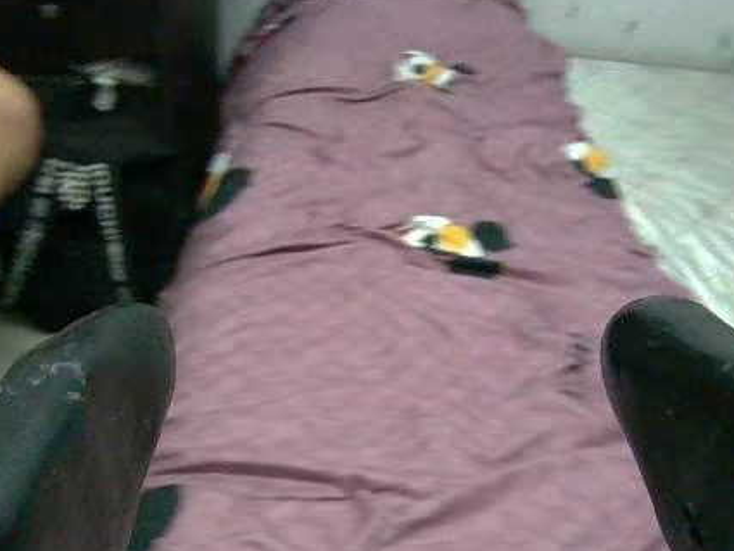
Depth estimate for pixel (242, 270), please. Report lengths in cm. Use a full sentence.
Pixel (242, 270) appears at a camera distance of 71.8 cm.
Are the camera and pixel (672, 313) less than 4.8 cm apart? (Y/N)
N
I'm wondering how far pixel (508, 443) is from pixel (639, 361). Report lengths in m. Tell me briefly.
Straight-line distance, pixel (639, 361) to pixel (508, 443): 0.471 m.
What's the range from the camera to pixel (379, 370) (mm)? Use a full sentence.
Pixel (379, 370) has a depth from the camera of 605 mm.
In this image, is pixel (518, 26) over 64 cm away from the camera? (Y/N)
Y
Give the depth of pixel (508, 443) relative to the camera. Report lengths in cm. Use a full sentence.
Relative to the camera, pixel (508, 443) sits at a depth of 54.3 cm.
